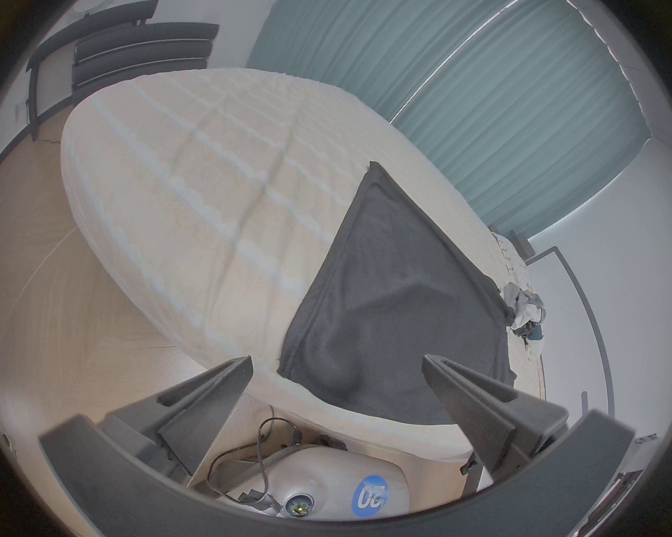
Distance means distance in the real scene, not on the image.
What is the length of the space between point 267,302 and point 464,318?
13.32 inches

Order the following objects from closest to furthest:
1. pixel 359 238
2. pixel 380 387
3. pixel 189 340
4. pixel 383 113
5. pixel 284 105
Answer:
pixel 189 340 → pixel 380 387 → pixel 359 238 → pixel 284 105 → pixel 383 113

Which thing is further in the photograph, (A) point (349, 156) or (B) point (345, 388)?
(A) point (349, 156)

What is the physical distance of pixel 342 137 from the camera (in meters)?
0.386

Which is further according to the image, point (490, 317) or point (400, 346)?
point (490, 317)

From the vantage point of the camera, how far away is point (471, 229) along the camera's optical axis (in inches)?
28.44

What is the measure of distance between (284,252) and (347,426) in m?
0.184

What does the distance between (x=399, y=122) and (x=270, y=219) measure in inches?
64.90

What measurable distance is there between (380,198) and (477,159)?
5.255ft

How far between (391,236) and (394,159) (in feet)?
1.320

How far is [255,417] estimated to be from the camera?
1.286 feet

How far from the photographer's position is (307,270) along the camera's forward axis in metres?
0.178

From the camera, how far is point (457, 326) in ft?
0.893

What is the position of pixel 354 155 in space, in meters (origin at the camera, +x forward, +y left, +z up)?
(0.362, -0.039, 0.244)

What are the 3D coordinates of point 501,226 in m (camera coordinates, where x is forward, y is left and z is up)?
(1.446, -1.645, 0.425)

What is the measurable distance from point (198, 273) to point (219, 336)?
0.052m

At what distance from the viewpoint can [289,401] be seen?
0.456ft

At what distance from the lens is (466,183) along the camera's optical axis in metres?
1.344

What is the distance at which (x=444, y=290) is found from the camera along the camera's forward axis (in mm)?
293

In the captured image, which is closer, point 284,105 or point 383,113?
point 284,105

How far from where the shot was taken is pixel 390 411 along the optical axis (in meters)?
0.153

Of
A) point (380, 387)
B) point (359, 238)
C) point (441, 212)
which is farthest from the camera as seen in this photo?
point (441, 212)

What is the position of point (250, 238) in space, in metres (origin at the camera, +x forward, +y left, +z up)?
(0.158, 0.078, 0.027)
